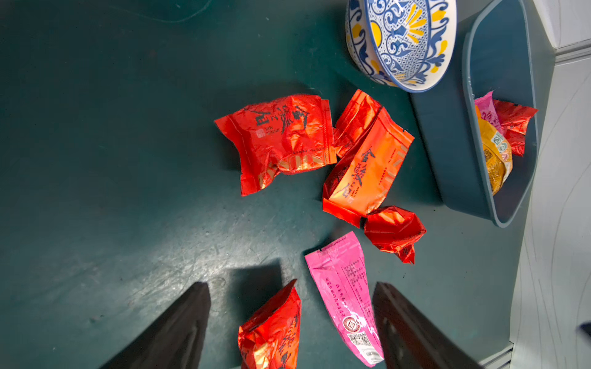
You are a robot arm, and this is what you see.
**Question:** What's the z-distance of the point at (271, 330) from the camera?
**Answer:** Its depth is about 0.147 m.

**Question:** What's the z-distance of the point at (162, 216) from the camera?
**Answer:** Its depth is about 0.138 m.

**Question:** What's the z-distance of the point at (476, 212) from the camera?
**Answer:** Its depth is about 0.264 m.

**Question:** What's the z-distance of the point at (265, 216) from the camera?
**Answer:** Its depth is about 0.173 m.

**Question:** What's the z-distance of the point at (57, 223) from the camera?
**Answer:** Its depth is about 0.114 m.

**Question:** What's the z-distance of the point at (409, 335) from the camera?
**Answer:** Its depth is about 0.068 m.

